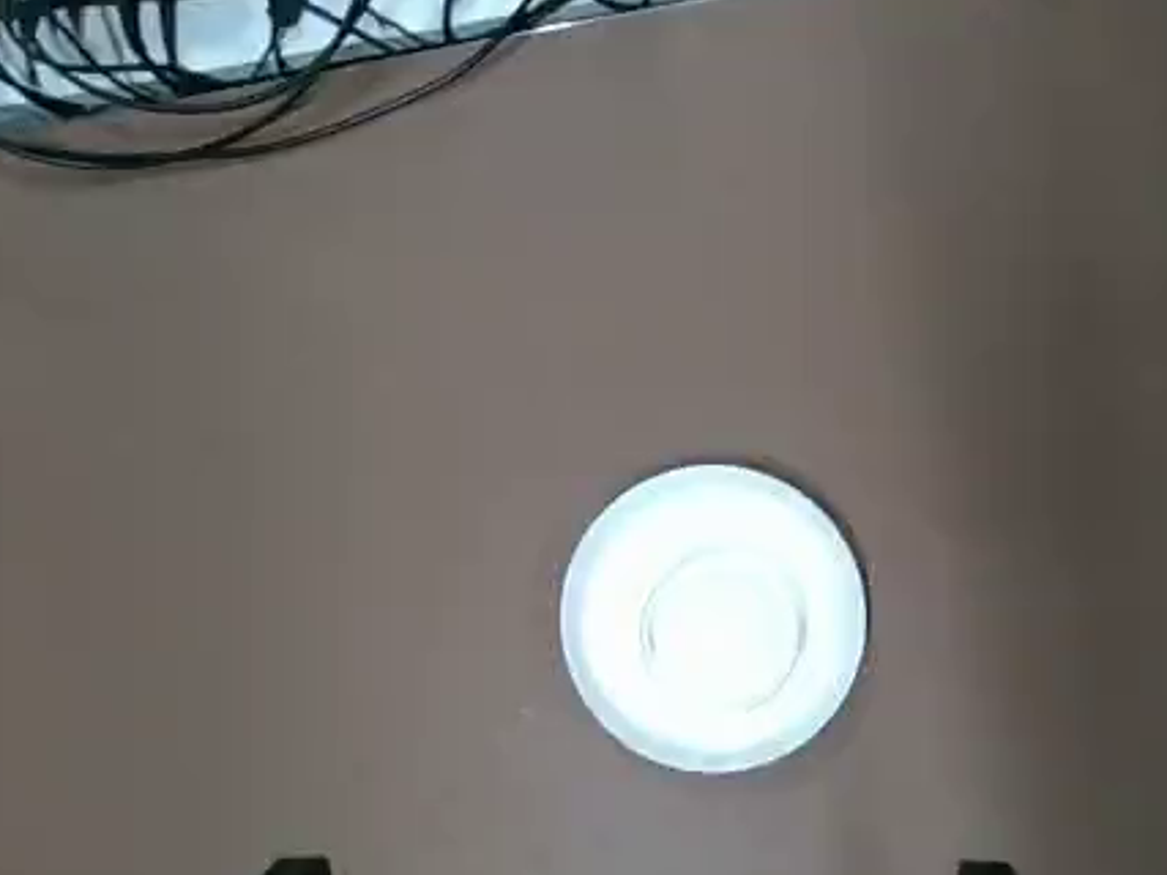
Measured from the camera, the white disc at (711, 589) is 65.7 cm away.
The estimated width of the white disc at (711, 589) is 18.6 cm.
